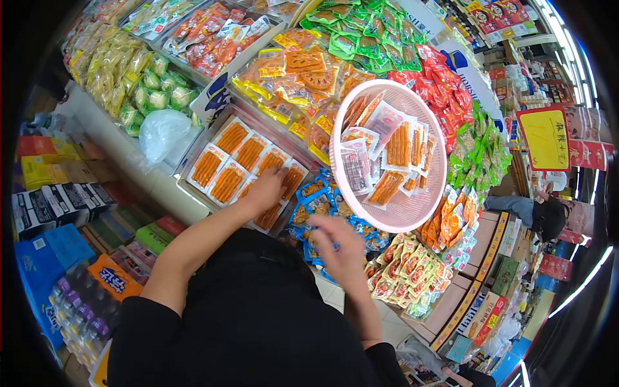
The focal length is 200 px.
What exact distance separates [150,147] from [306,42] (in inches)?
18.00

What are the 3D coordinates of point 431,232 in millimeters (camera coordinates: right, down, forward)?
(358, 98, 546)

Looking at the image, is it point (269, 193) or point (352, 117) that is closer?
point (352, 117)

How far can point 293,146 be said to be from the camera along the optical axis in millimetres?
518

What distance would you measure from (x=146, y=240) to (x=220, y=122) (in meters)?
0.788

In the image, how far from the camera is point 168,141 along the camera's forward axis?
0.362m

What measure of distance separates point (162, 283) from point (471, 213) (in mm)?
859

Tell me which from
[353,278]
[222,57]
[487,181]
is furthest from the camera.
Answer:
[487,181]

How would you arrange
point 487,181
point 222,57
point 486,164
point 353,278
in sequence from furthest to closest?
point 487,181 > point 486,164 > point 222,57 > point 353,278

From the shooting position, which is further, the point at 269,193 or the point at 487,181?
the point at 487,181

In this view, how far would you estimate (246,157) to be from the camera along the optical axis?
499 mm

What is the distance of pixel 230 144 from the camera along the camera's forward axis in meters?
0.475

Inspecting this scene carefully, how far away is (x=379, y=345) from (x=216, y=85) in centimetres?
60.1

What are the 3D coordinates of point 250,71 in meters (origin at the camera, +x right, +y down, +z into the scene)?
(-0.143, -0.277, 0.342)

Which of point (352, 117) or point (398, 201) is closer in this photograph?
point (352, 117)

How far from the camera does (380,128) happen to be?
0.374m

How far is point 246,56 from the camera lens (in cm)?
33.0

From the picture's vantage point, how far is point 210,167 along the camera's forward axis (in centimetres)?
45.6

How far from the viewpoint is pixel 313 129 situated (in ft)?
1.305

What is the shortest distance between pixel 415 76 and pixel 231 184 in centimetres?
57.7

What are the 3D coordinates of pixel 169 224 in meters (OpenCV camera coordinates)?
(-0.954, 0.149, 1.027)

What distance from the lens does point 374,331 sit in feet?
1.117

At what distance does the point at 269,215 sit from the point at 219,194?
15.2 centimetres
